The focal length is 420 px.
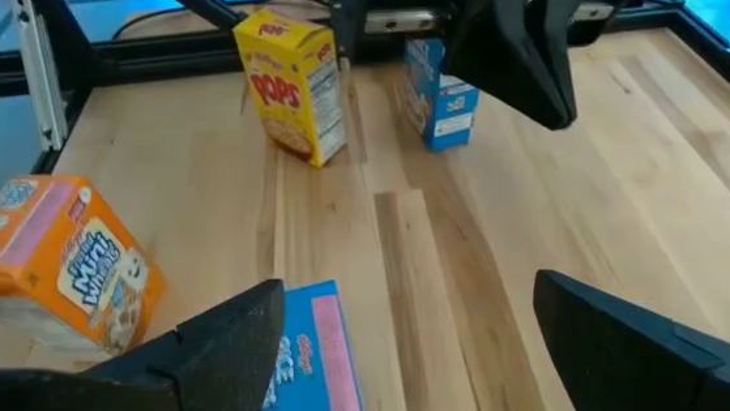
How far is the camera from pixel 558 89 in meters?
0.224

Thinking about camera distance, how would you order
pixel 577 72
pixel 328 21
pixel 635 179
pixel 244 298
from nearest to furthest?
1. pixel 244 298
2. pixel 635 179
3. pixel 577 72
4. pixel 328 21

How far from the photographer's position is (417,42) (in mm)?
374

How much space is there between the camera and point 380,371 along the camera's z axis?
286mm

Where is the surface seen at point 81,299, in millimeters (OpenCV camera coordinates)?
(-166, 55, 247)

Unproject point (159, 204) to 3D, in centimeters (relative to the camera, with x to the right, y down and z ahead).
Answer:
(-18.9, -0.1, 39.4)

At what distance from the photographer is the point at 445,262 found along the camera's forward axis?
1.107 ft

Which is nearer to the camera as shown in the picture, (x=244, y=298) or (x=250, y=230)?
(x=244, y=298)

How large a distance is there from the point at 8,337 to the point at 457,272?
13.53 inches

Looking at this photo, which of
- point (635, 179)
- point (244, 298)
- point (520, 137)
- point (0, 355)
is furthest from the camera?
point (520, 137)

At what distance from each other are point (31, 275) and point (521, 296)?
0.305 meters

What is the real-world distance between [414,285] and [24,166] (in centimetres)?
41.3

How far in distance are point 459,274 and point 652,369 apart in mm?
267

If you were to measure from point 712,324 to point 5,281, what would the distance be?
1.421ft

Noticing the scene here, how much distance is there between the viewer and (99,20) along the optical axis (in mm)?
635

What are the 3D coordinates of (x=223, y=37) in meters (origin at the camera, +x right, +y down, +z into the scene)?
(-0.176, -0.210, 0.534)

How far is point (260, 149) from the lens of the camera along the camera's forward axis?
43.3 cm

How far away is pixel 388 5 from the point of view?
0.227m

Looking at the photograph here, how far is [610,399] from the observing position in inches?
2.96

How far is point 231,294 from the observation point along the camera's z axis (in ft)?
1.083

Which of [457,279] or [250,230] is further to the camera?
[250,230]

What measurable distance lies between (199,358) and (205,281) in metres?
0.293

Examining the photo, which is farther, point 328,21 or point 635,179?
point 328,21
